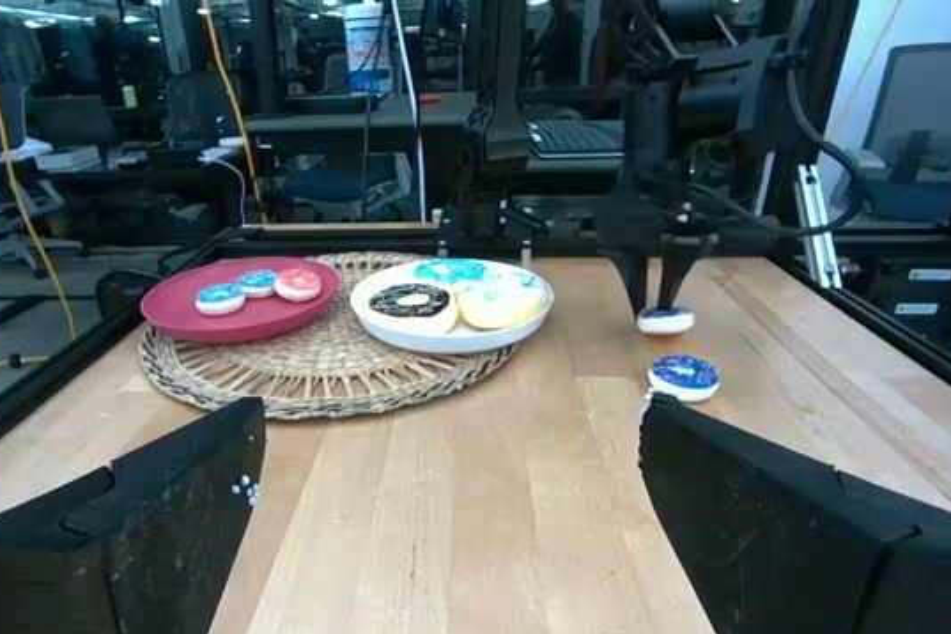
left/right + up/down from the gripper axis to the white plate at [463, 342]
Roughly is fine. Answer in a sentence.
It's 4 centimetres to the right and 12 centimetres down in the gripper's frame.
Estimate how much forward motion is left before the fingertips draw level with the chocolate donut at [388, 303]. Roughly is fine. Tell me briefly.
About 41 centimetres along the axis.
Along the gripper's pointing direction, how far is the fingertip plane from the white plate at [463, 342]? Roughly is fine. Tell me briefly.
35 centimetres or so.
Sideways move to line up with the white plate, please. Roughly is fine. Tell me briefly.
Probably 4 centimetres to the right.
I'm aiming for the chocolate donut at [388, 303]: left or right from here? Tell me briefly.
The answer is left.
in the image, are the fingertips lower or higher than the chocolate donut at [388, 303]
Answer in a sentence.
The fingertips are lower in the image.
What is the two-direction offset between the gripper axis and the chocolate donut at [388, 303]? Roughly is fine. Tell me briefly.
Move 3 centimetres to the left and 11 centimetres down.
